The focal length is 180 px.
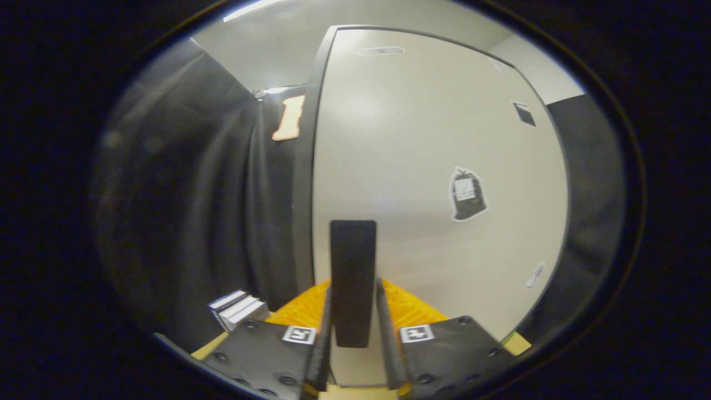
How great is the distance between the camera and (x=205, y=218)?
0.52 meters

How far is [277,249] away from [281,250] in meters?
0.02

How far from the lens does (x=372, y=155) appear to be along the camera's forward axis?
0.15m

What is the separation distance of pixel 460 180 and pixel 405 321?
14.4 cm

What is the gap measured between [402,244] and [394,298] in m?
0.06

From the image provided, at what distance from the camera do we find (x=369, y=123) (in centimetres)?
15.5

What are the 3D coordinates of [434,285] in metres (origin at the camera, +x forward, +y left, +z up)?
(0.150, -0.071, -0.086)

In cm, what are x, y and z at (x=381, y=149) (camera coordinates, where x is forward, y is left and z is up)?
(15.4, -1.9, 5.9)

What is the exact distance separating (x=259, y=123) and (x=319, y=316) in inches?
38.64

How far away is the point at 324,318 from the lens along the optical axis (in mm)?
81

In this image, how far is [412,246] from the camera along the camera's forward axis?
151mm

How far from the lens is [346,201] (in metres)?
0.15

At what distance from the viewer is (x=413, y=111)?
155 millimetres

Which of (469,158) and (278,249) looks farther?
(278,249)

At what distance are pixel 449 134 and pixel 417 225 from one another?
10.9 cm

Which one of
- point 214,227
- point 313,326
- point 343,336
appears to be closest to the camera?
point 313,326

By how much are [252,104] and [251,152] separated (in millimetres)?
341

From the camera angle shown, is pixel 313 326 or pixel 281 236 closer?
pixel 313 326

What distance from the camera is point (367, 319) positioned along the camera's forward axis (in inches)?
4.45

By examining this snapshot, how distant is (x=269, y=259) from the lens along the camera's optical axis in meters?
0.68

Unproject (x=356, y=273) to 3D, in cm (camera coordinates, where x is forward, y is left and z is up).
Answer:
(11.6, 0.3, -5.1)

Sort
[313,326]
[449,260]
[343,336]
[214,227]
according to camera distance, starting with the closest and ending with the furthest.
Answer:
1. [313,326]
2. [343,336]
3. [449,260]
4. [214,227]
